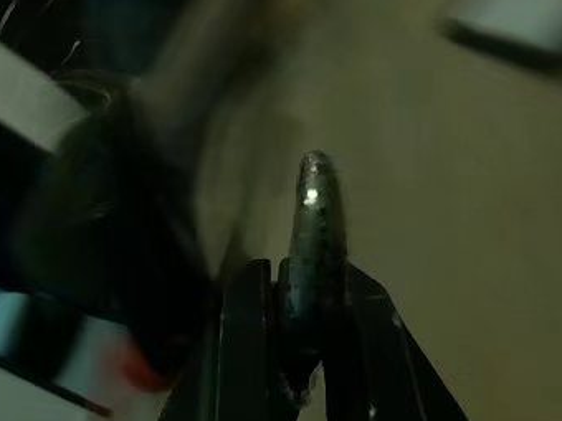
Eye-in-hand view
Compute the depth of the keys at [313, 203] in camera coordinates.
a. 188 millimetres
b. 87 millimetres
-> b
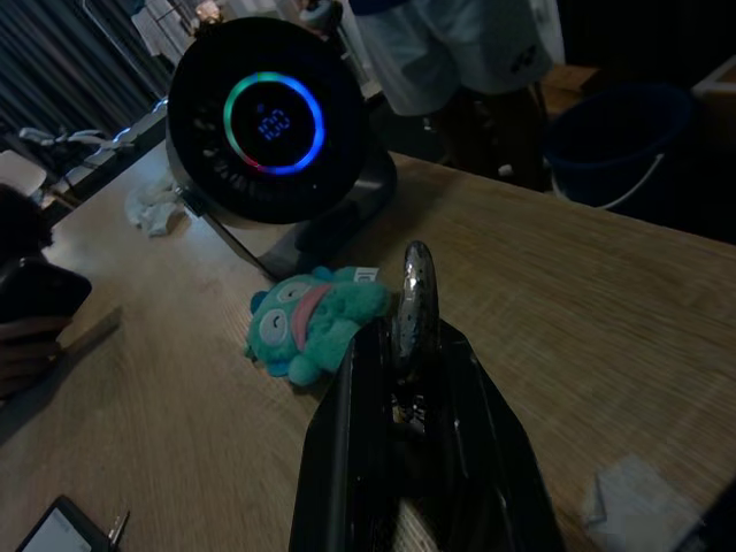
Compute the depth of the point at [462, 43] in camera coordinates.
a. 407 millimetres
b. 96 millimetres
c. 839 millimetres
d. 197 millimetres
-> c
